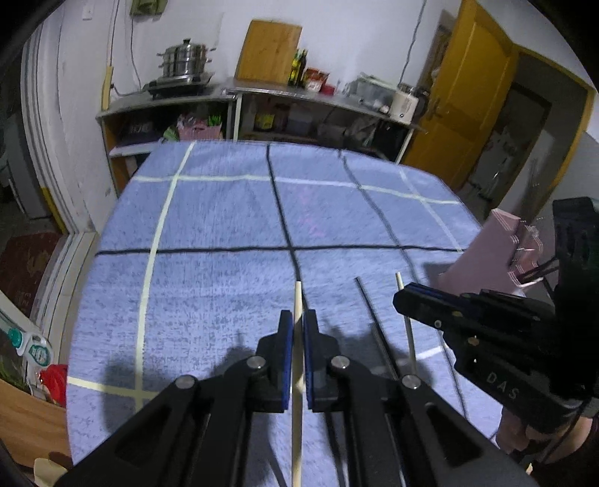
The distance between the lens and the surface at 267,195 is 33 cm.
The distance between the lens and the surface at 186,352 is 17 cm.
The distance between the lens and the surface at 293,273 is 25 cm.
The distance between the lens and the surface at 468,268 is 24 cm.
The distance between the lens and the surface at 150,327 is 17 cm.
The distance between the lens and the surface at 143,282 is 20 cm.
